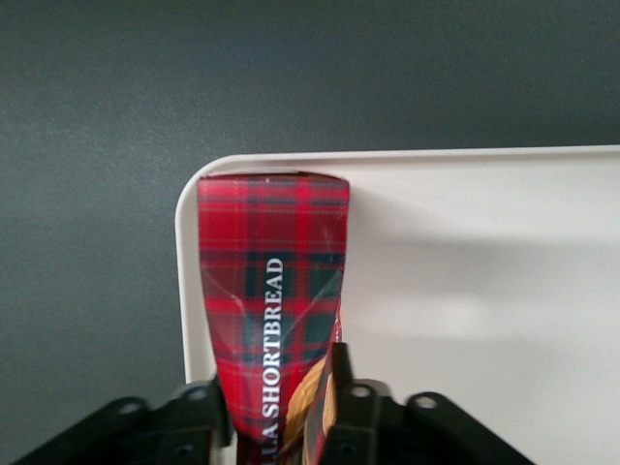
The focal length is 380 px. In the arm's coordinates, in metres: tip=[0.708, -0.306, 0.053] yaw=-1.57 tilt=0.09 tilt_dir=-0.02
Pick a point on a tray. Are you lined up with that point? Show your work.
Tray: pixel (503, 292)
Going straight down, the gripper lands at: (284, 357)
Error right in the image ≈ 0.118 m
Error up in the image ≈ 0.018 m
Image right, in the arm's axes = (cos(yaw), sin(yaw)) = (cos(-1.57), sin(-1.57)) = (0.001, -1.000)
Image up, in the arm's axes = (-sin(yaw), cos(yaw)) = (1.000, 0.001)
Move = error right · image right + error up · image up = 0.118 · (0.001, -1.000) + 0.018 · (1.000, 0.001) = (0.018, -0.118) m
New position = tip + move = (0.708, -0.306) + (0.018, -0.118) = (0.726, -0.424) m
Length of the move = √(0.018² + (-0.118)²) = 0.119 m
Lined up (within 0.02 m)? 0.119 ≥ 0.02, so no
